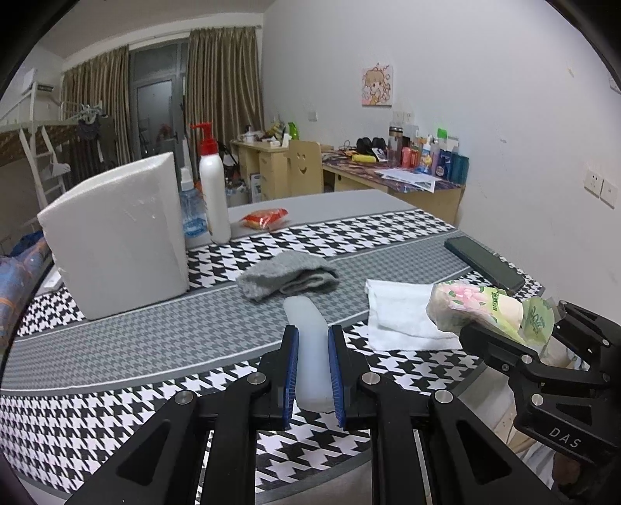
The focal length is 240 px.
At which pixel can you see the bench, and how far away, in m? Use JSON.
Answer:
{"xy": [117, 341], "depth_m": 0.197}

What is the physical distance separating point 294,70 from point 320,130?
0.970 meters

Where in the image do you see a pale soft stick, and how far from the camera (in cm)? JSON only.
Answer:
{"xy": [306, 341], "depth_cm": 12.1}

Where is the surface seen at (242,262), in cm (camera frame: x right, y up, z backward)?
(-10.0, 1.1, -33.4)

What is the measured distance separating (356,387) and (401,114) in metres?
1.553

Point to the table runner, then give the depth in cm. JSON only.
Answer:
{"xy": [163, 341], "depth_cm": 20.9}

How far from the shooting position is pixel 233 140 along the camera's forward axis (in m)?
2.919

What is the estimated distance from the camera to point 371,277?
310 mm

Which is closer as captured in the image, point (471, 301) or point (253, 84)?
point (471, 301)

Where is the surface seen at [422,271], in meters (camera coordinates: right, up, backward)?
(0.161, -0.002, -0.325)

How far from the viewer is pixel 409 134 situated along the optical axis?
1.096 metres

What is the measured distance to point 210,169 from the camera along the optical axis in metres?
0.310

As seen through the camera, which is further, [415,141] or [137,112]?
[137,112]

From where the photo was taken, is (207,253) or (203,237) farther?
(203,237)

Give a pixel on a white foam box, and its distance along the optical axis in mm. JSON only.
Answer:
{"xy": [117, 237], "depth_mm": 191}

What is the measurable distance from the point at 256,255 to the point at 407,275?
0.223 m

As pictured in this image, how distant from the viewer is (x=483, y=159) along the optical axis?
0.827m

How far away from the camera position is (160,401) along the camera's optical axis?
15.4 cm

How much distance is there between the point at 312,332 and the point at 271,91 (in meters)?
3.653

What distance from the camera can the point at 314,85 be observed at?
179.6 centimetres

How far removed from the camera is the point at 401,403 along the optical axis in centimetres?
6.5
